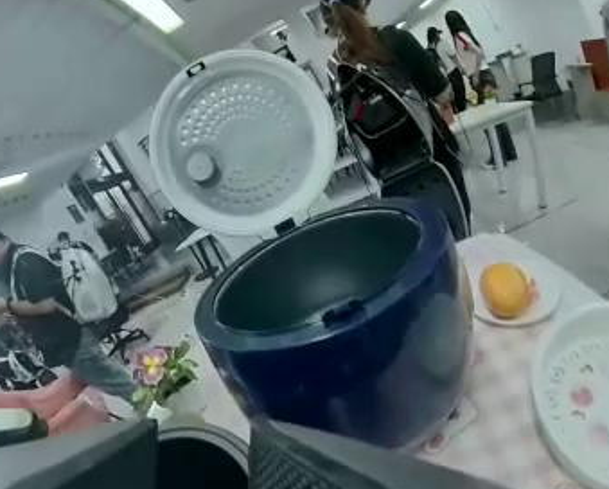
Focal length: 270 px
the spot at (x=141, y=94) camera distance: 3.34 m
the spot at (x=266, y=168) depth (from camera): 0.41 m
the spot at (x=79, y=114) depth: 2.61 m
range to the spot at (x=247, y=281): 0.35 m
farther from camera (the spot at (x=212, y=417) vs the spot at (x=139, y=238)): the spot at (x=139, y=238)
